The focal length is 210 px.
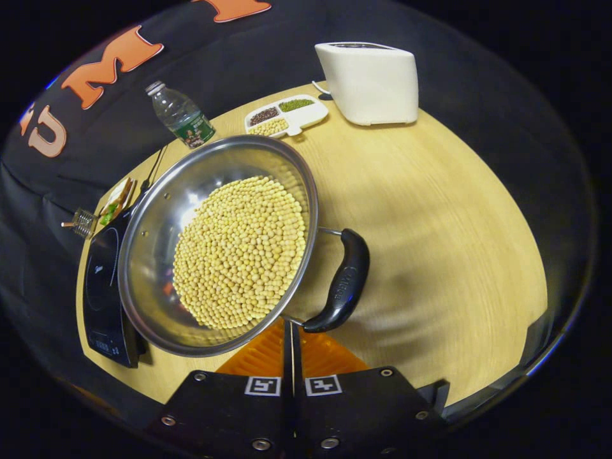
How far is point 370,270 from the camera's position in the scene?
0.18 m

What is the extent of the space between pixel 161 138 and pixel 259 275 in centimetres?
69.0

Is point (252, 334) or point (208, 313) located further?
point (208, 313)

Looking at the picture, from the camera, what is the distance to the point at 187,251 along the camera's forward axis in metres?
0.22

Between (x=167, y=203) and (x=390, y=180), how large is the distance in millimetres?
291

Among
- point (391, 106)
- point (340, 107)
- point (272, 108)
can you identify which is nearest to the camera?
point (391, 106)

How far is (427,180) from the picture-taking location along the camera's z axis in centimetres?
20.7

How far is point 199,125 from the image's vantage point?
250mm

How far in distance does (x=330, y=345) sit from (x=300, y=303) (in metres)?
0.08

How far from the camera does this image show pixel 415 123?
0.851 ft

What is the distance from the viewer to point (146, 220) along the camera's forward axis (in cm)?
21.9

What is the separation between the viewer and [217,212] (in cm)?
23.3

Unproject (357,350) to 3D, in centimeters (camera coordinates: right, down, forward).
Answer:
(4.8, 11.7, 14.3)

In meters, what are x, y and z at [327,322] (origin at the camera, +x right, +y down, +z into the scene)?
(0.015, 0.067, 0.117)

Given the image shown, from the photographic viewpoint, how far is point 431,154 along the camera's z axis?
0.22 m

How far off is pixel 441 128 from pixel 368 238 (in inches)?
10.48

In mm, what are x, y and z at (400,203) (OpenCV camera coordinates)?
(102, -32, 203)

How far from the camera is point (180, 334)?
0.477 ft

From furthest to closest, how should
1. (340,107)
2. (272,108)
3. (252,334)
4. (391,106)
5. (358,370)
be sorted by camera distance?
(272,108) → (340,107) → (391,106) → (252,334) → (358,370)

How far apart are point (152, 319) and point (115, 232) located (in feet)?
0.77

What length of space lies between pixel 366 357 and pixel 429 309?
0.07m

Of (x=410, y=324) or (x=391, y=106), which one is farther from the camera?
(x=391, y=106)

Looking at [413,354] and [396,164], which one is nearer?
[413,354]
